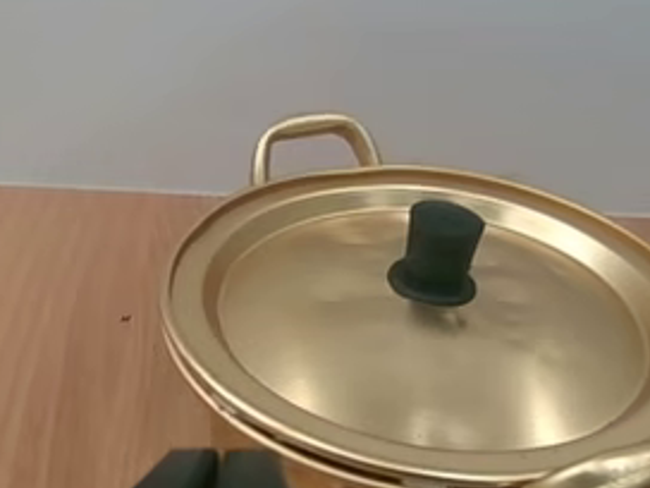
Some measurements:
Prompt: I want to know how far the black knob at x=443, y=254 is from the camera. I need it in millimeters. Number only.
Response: 278

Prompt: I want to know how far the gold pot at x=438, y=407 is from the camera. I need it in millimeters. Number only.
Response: 251

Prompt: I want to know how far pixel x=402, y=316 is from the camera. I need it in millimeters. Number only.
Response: 278

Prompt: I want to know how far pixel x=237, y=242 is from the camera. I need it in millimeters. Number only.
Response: 318

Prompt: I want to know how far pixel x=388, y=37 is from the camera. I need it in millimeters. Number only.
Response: 457

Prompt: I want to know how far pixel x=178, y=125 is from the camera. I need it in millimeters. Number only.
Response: 476

